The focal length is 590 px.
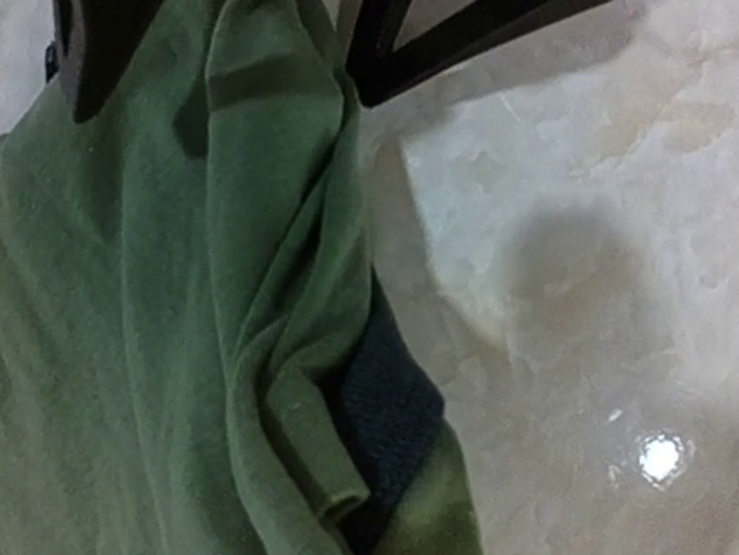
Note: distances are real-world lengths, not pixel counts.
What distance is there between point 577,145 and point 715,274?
0.062 m

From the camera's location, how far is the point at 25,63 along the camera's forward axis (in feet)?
0.656

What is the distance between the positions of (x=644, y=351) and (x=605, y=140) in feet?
0.221

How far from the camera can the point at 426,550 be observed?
83 mm

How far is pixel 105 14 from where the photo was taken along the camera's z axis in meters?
0.072

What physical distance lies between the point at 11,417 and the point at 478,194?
0.185 m

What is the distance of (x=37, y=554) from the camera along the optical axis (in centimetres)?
19.3

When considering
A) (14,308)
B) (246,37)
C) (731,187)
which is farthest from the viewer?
(14,308)

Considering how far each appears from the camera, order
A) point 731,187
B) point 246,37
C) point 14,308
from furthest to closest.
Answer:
point 14,308
point 731,187
point 246,37

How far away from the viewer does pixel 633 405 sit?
176mm

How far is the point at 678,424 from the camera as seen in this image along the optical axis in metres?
0.174

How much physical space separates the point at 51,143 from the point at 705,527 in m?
0.267

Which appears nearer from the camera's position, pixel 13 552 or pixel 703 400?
pixel 703 400

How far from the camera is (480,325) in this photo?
0.181m

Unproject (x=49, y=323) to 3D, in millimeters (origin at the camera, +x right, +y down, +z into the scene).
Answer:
(-112, 17, 187)

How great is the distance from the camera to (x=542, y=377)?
7.07 inches

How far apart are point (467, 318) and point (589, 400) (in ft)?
0.157

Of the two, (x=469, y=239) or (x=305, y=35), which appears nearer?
(x=305, y=35)

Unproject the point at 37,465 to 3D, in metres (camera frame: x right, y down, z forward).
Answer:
(-0.123, 0.071, 0.191)

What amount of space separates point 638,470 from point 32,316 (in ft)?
0.707

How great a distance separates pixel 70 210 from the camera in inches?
7.20

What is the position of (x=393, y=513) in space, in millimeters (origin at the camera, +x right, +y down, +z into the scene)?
(4, 36, 85)

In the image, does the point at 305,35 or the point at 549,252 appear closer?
the point at 305,35
